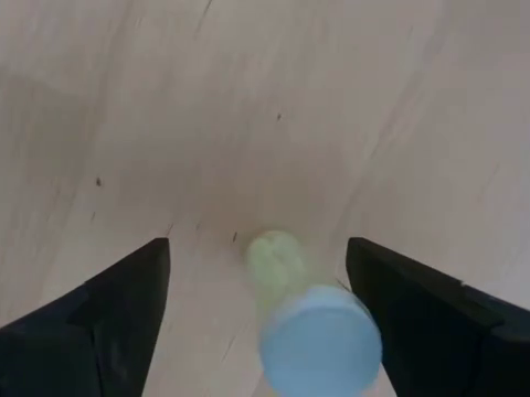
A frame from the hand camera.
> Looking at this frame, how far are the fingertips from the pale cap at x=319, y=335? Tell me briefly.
The Euclidean distance from the gripper fingertips to the pale cap at x=319, y=335 is 38mm.
